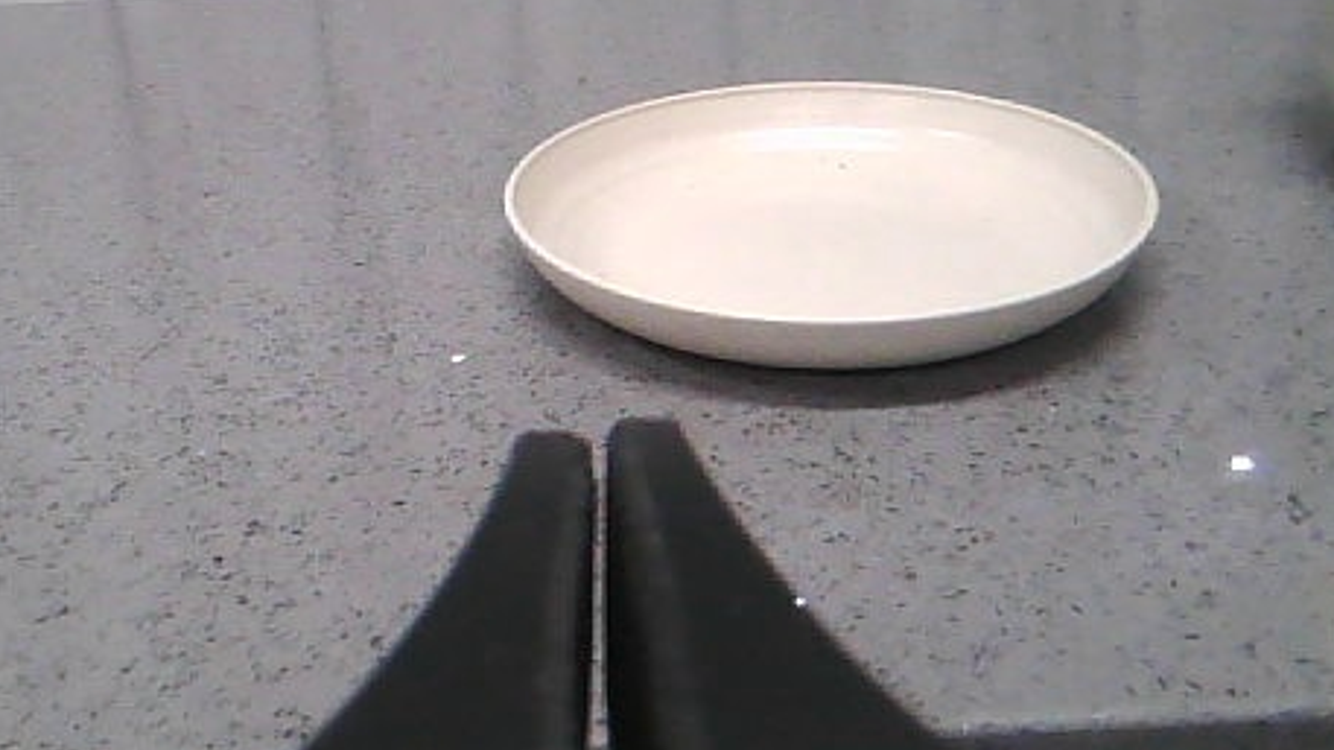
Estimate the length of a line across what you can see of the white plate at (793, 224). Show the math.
Physical size ≈ 18.7 cm
Endpoints: (512, 224), (1151, 224)
Apparent size = 1151 - 512 = 639 px
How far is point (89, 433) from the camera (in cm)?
38.9
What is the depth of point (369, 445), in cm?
37.4
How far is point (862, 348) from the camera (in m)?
0.366
